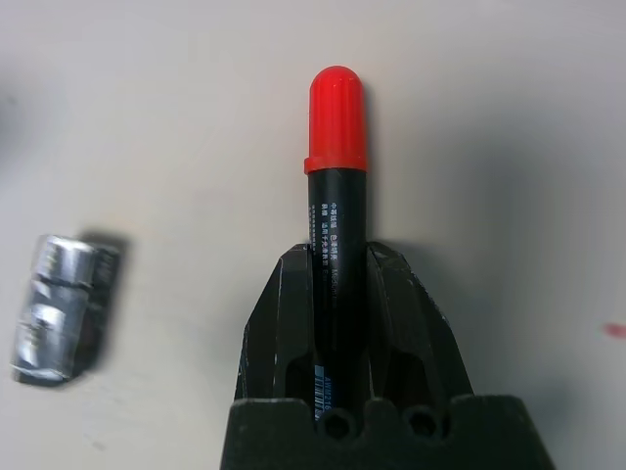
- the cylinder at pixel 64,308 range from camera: 11.2 centimetres
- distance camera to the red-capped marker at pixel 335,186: 11.0 centimetres
